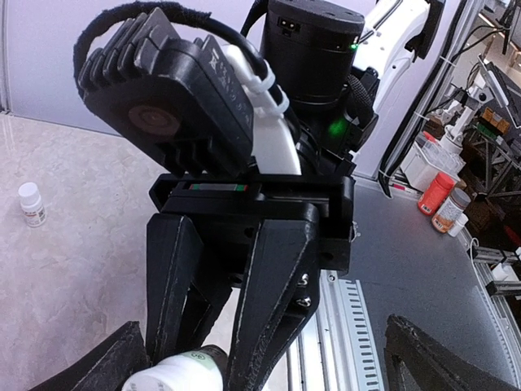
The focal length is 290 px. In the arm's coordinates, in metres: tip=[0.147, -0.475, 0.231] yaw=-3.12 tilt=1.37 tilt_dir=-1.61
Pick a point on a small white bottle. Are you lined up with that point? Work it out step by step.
Small white bottle: pixel (31, 204)
Where the gripper would land if lowered straight down: (264, 338)
Error right in the image ≈ -0.266 m
Error up in the image ≈ 0.186 m
Image right, in the arm's axes = (cos(yaw), sin(yaw)) = (cos(-3.12), sin(-3.12)) = (-1.000, -0.022)
Image up, in the arm's axes = (-sin(yaw), cos(yaw)) = (0.022, -1.000)
Move = error right × image right + error up × image up = -0.266 × (-1.000, -0.022) + 0.186 × (0.022, -1.000) = (0.270, -0.180) m
Target = tip + move = (0.147, -0.475) + (0.270, -0.180) = (0.417, -0.655) m
Distance to move = √(0.270² + (-0.180)²) = 0.324 m
Lined up (within 0.02 m)? 0.324 ≥ 0.02, so no
